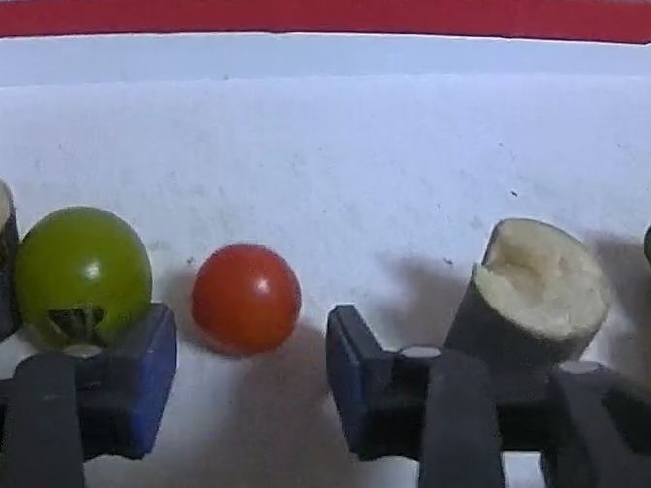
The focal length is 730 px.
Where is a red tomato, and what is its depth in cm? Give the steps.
Location: (247, 299)
Opposite edges: (191, 299), (301, 299)
Apparent span = 301 − 191 = 110 px
Real span ≈ 2.5 cm
Distance from the camera = focal length × real span ÷ apparent span = 730 × 2.5 ÷ 110 = 16.6 cm
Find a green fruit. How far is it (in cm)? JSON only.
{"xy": [80, 268], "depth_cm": 15.3}
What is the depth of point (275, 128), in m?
0.245
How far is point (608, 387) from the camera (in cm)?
8.4
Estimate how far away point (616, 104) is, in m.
0.265
